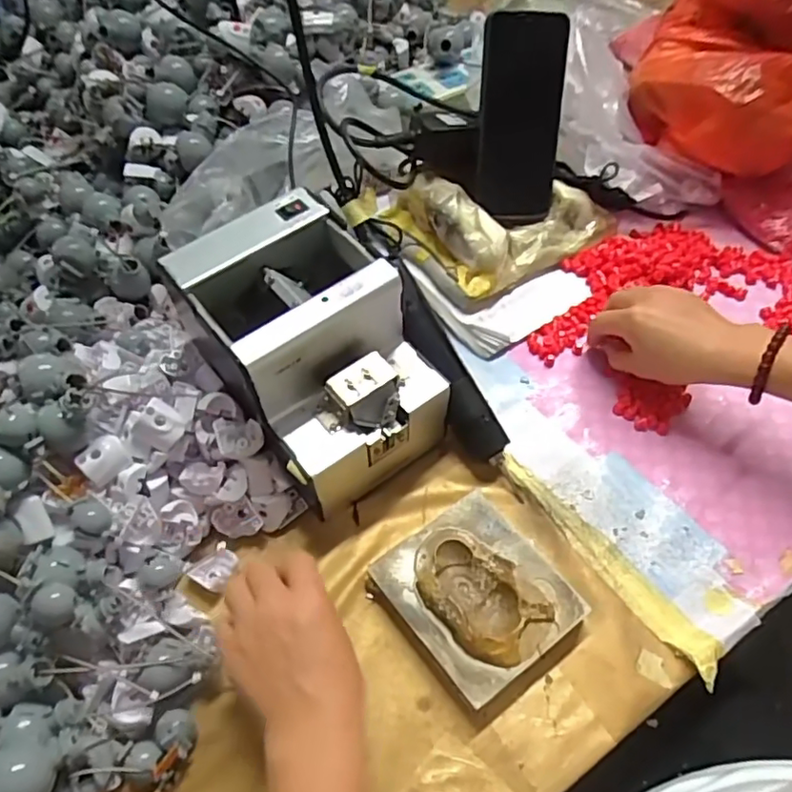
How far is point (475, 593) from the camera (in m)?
0.389
